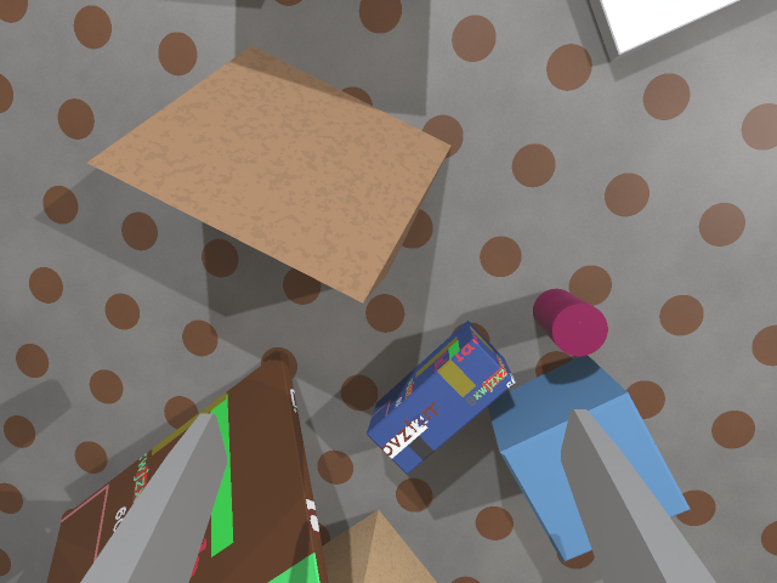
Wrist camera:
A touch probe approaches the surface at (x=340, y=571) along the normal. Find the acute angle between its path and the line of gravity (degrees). About 90°
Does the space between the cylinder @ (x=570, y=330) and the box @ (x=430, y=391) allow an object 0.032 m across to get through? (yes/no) No
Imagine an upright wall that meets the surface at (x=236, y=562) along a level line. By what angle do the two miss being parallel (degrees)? About 37°
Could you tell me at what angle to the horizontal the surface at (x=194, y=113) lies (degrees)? About 48°
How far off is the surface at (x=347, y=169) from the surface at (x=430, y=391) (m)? About 0.094 m
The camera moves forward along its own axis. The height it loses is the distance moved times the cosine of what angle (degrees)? About 11°
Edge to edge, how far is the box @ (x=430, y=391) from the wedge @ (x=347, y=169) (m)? About 0.041 m
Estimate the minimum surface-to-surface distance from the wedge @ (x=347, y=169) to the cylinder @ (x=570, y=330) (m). About 0.066 m
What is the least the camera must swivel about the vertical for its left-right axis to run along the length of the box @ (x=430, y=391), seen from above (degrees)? About 44°
